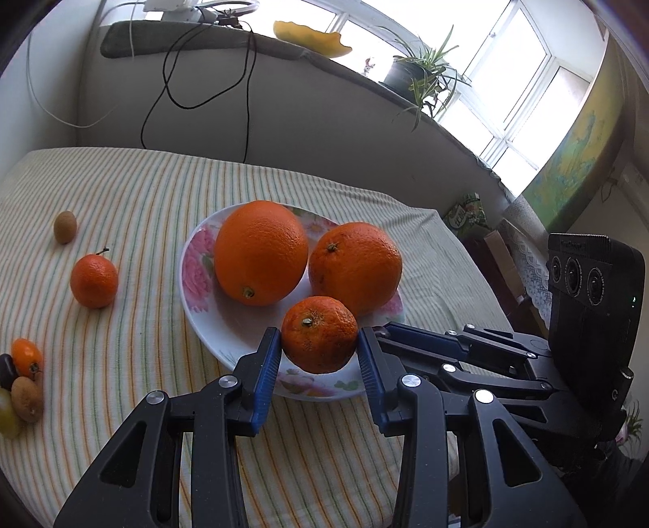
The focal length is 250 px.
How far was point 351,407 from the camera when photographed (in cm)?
15.6

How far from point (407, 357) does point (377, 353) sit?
0.112 feet

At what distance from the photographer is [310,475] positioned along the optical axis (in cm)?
11.3

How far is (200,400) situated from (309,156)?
1.841 feet

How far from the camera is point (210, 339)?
117 millimetres

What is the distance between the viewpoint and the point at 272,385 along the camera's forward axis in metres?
0.09

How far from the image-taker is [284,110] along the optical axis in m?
0.43

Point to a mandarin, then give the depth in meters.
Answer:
[319,334], 0.108 meters

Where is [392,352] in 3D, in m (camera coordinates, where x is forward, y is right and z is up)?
(0.123, 0.039, -0.044)

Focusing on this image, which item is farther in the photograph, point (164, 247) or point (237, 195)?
point (237, 195)

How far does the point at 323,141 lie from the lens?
51.2 centimetres

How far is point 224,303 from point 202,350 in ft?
0.11

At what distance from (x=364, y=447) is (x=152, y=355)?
15.3 centimetres

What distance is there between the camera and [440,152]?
0.60m

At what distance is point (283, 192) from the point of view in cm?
29.8

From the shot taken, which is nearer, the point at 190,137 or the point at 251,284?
the point at 251,284

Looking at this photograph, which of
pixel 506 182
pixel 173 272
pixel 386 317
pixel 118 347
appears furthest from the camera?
pixel 506 182

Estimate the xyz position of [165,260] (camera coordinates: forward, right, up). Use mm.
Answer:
(168, -120, 7)
